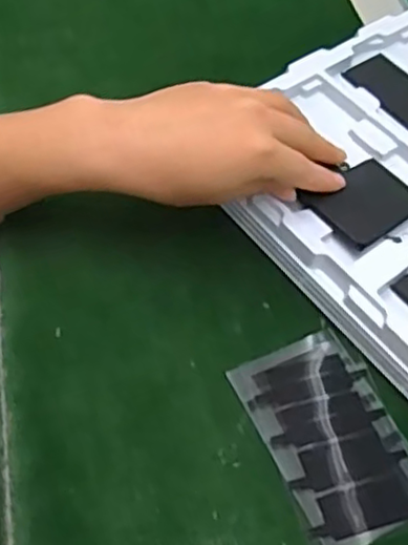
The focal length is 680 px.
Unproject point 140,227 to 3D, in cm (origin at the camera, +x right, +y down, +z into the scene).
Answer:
(-3.8, -2.7, 40.0)

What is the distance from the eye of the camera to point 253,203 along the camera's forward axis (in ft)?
1.280

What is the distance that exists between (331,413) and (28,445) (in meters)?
0.151

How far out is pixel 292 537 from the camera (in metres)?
0.328

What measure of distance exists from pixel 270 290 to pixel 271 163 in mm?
80

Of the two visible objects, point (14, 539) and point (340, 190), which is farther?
point (340, 190)

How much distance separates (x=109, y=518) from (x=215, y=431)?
2.56 inches

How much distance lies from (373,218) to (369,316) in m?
0.064

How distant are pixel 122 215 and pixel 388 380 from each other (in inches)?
6.74

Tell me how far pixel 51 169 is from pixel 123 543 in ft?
0.567

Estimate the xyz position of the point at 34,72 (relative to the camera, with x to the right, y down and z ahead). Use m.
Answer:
(-0.123, -0.144, 0.467)

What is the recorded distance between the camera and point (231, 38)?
20.24 inches

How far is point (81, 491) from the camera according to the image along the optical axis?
315mm

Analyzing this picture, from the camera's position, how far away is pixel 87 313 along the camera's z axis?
0.363 meters

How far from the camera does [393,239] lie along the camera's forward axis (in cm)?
38.9

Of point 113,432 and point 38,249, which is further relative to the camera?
point 38,249

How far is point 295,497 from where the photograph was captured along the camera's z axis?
0.337 meters

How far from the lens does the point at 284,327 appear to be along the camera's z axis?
383 millimetres

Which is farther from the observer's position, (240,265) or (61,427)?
(240,265)

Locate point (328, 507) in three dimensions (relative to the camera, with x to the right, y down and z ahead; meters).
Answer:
(0.056, 0.107, 0.338)

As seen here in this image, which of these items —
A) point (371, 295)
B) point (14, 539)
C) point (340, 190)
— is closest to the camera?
point (14, 539)

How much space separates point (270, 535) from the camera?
1.069 feet

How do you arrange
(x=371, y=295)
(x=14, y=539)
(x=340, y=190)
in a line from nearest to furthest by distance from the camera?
(x=14, y=539) < (x=371, y=295) < (x=340, y=190)
